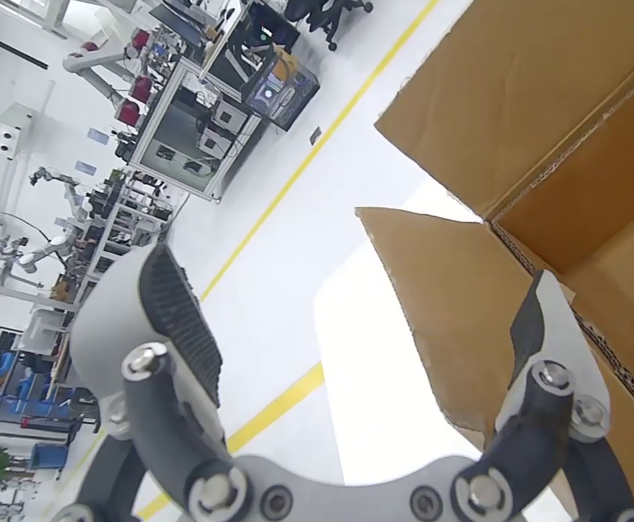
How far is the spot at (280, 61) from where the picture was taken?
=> ~2630 mm
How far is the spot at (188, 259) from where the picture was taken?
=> ~3872 mm
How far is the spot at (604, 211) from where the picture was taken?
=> ~297 mm
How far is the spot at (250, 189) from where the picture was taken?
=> ~3102 mm
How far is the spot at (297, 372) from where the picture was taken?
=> ~1703 mm
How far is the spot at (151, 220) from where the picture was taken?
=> ~5194 mm
